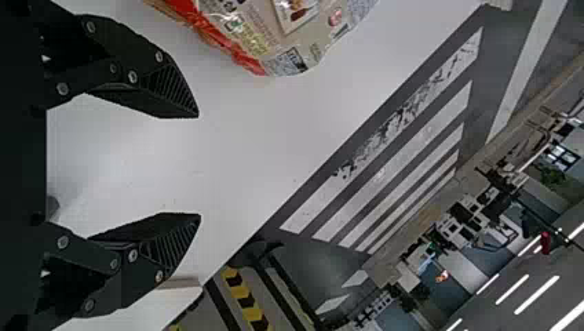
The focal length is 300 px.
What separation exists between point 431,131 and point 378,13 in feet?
10.42

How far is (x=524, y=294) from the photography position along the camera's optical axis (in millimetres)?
7251

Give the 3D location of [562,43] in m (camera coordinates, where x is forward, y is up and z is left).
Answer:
(4.172, 1.695, -3.732)

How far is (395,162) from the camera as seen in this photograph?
10.357ft

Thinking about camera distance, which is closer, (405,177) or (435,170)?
(405,177)

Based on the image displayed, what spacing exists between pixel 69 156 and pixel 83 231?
10.1cm

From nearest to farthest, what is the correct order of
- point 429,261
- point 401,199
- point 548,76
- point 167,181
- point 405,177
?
point 167,181 < point 405,177 < point 401,199 < point 548,76 < point 429,261

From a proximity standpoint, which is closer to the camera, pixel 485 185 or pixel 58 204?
pixel 58 204

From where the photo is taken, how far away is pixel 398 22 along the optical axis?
41.4 cm

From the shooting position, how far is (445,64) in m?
2.35

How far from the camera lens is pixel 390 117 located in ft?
7.82

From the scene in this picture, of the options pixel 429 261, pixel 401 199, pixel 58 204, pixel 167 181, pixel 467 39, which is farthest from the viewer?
pixel 429 261

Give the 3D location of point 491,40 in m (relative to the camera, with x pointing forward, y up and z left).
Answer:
(2.595, 1.081, -1.701)

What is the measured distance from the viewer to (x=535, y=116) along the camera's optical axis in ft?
19.48

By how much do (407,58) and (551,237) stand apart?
634.5cm

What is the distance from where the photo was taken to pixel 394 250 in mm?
6709

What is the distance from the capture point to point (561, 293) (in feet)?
18.19

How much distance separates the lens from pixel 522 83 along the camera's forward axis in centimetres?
433.3

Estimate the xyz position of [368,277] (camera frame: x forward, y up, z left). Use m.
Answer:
(8.185, -3.120, -1.968)

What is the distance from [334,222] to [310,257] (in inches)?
24.60

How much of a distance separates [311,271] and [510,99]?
394.9 cm

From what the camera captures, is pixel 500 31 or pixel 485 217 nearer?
pixel 500 31

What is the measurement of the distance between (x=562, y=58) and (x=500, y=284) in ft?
25.73
